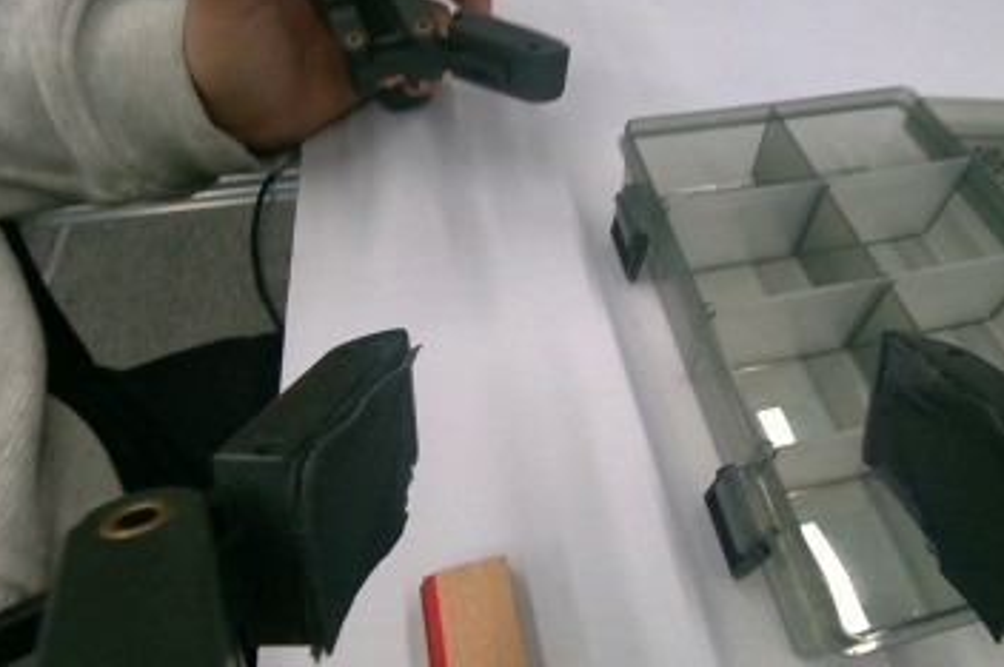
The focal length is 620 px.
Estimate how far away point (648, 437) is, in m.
0.214
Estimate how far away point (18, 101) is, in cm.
25.7
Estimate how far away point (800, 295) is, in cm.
19.9
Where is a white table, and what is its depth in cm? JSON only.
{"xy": [457, 240], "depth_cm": 26.6}
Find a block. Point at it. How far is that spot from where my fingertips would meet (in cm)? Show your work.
Where the fingertips would meet: pixel (638, 361), depth: about 11.2 cm
Block: pixel (472, 614), depth: about 16.6 cm
Ahead = object depth - fingertip depth = 16.6 - 11.2 = 5.4 cm
Right of the fingertips: about -4.0 cm
Down from the fingertips: about 7.1 cm
Distance = sqrt(ahead^2 + right^2 + down^2) = sqrt(5.4^2 + (-4.0)^2 + 7.1^2) = 9.8 cm
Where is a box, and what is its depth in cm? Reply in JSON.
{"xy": [857, 312], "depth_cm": 21.5}
